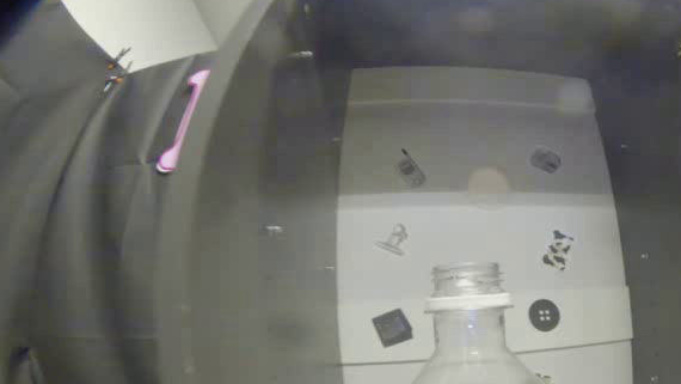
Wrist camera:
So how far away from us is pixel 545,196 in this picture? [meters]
About 0.454 meters
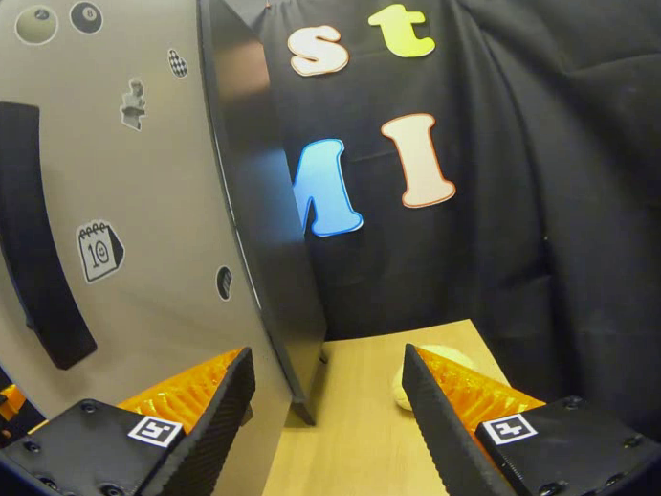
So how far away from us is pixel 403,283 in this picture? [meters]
About 0.852 meters
